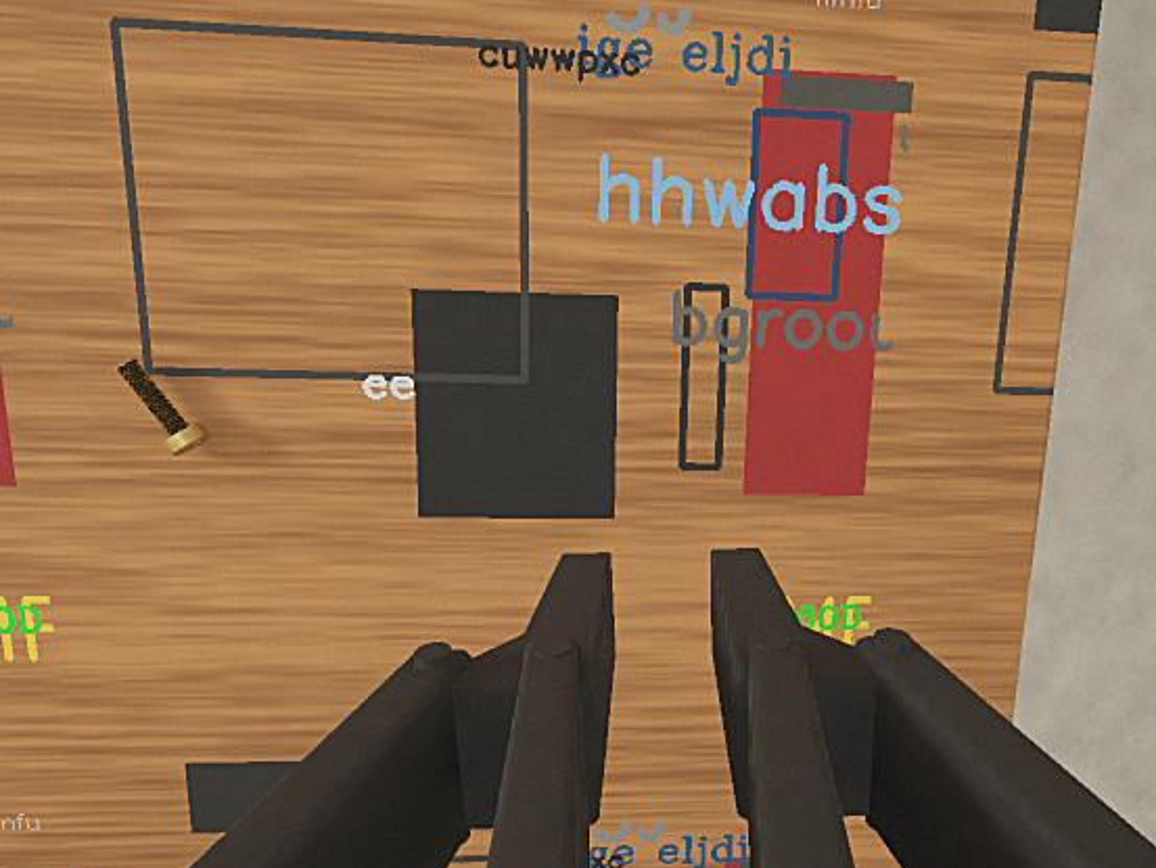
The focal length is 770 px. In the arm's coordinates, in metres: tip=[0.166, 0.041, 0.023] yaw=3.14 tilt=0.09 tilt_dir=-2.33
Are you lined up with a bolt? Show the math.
Bolt: pixel (164, 410)
Going straight down, the gripper lands at: (653, 554)
Gap right in the picture ≈ -0.094 m
Gap up in the picture ≈ 0.036 m
Picture right, in the arm's axes = (cos(yaw), sin(yaw)) = (cos(3.14), sin(3.14)) = (-1.000, 0.002)
Picture up, in the arm's axes = (-sin(yaw), cos(yaw)) = (-0.002, -1.000)
Move = gap right · picture right + gap up · picture up = -0.094 · (-1.000, 0.002) + 0.036 · (-0.002, -1.000) = (0.094, -0.036) m
New position = tip + move = (0.166, 0.041) + (0.094, -0.036) = (0.260, 0.005) m
Distance to move = √(0.094² + (-0.036)²) = 0.101 m
Lined up (within 0.02 m)? 0.101 ≥ 0.02, so no
